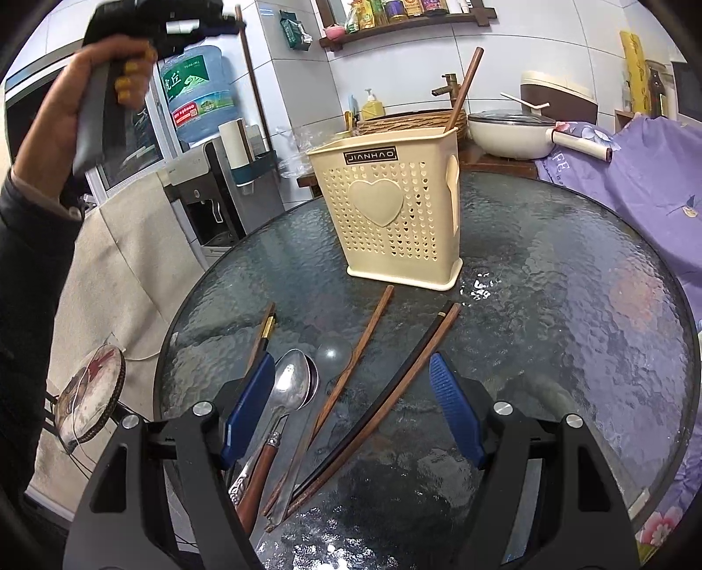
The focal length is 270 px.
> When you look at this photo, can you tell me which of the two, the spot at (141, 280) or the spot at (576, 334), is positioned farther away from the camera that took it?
The spot at (141, 280)
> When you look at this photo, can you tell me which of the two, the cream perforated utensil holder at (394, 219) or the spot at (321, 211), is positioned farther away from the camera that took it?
The spot at (321, 211)
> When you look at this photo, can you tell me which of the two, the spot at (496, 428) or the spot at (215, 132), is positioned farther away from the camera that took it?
The spot at (215, 132)
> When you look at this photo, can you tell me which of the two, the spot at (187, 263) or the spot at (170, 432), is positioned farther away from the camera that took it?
The spot at (187, 263)
